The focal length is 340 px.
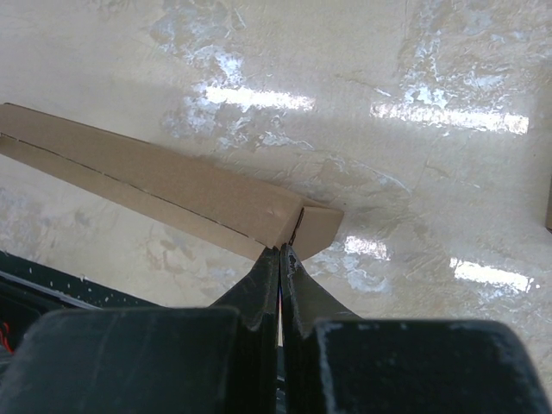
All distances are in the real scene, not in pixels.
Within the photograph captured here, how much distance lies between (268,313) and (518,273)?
0.23 m

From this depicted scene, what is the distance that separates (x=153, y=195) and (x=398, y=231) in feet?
0.59

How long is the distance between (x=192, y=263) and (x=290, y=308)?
266mm

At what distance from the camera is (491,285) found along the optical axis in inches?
9.50

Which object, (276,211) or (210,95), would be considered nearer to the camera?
(276,211)

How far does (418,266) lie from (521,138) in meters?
0.11

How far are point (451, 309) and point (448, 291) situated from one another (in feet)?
0.05

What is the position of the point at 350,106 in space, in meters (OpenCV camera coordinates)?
(0.052, -0.081, 0.259)

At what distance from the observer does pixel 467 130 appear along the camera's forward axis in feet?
0.77

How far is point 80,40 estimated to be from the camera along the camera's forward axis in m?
0.34

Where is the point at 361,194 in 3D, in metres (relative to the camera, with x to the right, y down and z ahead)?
(0.061, -0.014, 0.265)

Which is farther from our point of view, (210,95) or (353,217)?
(210,95)

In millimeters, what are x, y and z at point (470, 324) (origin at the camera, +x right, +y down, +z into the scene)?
(18, 11, 33)

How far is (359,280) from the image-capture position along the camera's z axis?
0.28m

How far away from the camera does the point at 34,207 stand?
15.73 inches

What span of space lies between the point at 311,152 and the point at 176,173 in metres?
0.14

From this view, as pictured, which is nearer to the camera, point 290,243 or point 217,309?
point 217,309

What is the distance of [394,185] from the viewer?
25.5 cm

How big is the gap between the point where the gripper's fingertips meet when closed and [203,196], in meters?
0.04

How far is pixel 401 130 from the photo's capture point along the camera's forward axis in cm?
24.9

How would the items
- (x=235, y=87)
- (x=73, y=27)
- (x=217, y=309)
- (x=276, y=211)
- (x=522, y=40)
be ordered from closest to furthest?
(x=217, y=309)
(x=276, y=211)
(x=522, y=40)
(x=235, y=87)
(x=73, y=27)

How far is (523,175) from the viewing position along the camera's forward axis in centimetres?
22.6

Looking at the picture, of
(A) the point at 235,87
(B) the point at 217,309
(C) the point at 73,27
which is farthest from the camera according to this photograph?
(C) the point at 73,27

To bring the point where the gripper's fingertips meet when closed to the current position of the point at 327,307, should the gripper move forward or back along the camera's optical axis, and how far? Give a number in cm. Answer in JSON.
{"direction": "back", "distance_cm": 6.7}

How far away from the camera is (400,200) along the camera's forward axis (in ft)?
0.84

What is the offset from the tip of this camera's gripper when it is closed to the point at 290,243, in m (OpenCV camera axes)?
(0.005, -0.004, 0.006)

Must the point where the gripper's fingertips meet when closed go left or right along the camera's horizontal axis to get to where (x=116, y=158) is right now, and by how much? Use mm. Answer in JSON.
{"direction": "left", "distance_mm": 85}
